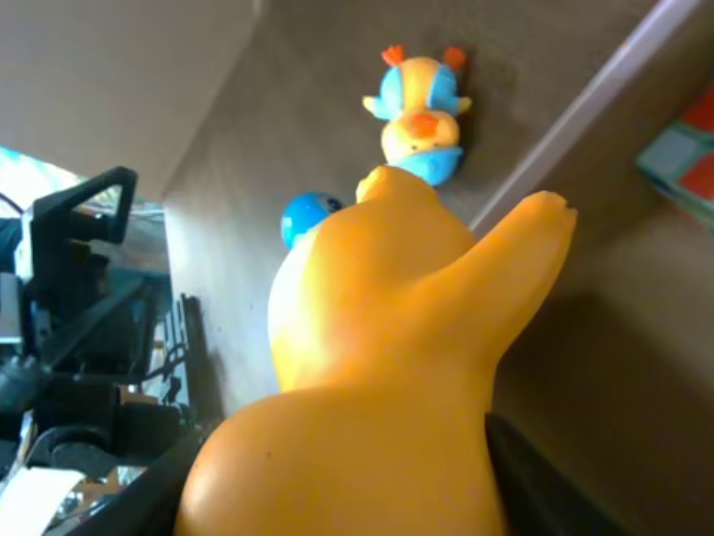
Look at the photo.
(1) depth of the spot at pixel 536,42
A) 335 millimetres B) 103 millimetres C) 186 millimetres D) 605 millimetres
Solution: A)
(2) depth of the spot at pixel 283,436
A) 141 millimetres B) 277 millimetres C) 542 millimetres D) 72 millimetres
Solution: D)
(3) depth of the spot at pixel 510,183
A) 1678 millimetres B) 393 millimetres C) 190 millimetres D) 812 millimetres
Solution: C)
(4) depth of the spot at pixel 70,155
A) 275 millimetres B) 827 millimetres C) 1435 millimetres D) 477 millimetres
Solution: B)
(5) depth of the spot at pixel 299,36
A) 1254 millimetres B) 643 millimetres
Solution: B)
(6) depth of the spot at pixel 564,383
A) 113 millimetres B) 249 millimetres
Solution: B)
